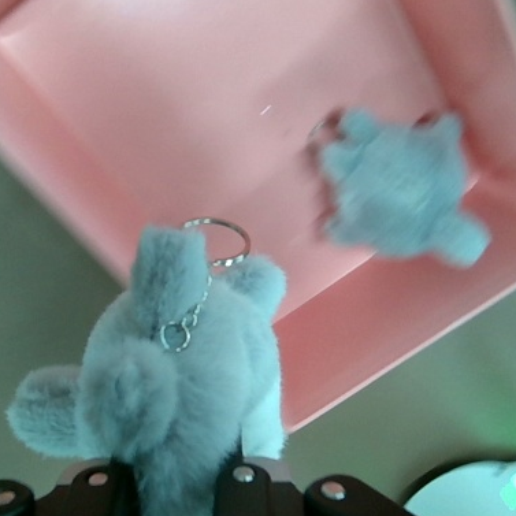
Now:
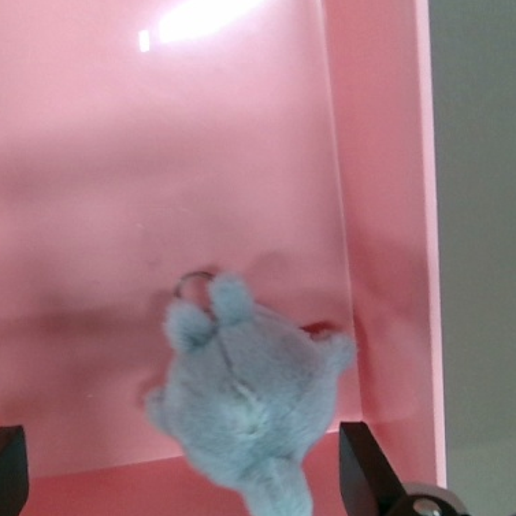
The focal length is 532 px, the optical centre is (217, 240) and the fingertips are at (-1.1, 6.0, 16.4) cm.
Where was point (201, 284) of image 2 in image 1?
[332, 128]
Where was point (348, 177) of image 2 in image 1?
[414, 6]
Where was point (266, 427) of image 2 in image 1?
[429, 195]
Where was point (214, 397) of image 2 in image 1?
[385, 193]
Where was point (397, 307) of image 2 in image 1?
[486, 69]
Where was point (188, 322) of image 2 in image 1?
[341, 154]
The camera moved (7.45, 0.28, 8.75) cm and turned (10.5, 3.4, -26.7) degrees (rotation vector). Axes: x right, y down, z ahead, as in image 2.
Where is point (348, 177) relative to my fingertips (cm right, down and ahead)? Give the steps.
Same point in image 1: (414, 6)
Lens distortion: small
Without the rotation = (414, 6) rotated by (-10.5, -3.4, 26.7) degrees = (429, 212)
Parallax in x = 429 - 348 = 81 px
Pixels from centre = 429 - 217 = 212 px
Depth = (focal length · move right - pixels from centre · move ahead) / parallax = (532 · 7.45 - 212 · 8.75) / 81 = (3963.4 - 1855) / 81 = 2108.4 / 81 = 26.0 cm
Right of the camera = (x - centre x) · depth / focal length = (348 - 217) · 26.0 / 532 = 6.4 cm
Down from the camera = (y - centre y) · depth / focal length = (177 - 240) · 26.0 / 532 = -3.1 cm
Offset = (right, down, depth) - fingertips = (6.4, -3.1, 26.0) - (-1.1, 6.0, 16.4) = (7.5, -9.1, 9.6) cm
Is that point where the fingertips would close? no
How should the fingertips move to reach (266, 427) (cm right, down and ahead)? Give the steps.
Same point in image 1: (429, 195)
Lens distortion: small
Without the rotation = (429, 195) rotated by (-10.5, -3.4, 26.7) degrees = (373, 382)
Parallax in x = 373 - 266 = 107 px
Pixels from centre = 373 - 217 = 156 px
Depth = (focal length · move right - pixels from centre · move ahead) / parallax = (532 · 7.45 - 156 · 8.75) / 107 = (3963.4 - 1365) / 107 = 2598.4 / 107 = 24.3 cm
Right of the camera = (x - centre x) · depth / focal length = (266 - 217) · 24.3 / 532 = 2.2 cm
Down from the camera = (y - centre y) · depth / focal length = (427 - 240) · 24.3 / 532 = 8.5 cm
Offset = (right, down, depth) - fingertips = (2.2, 8.5, 24.3) - (-1.1, 6.0, 16.4) = (3.3, 2.5, 7.9) cm
Is that point where the fingertips would close? no
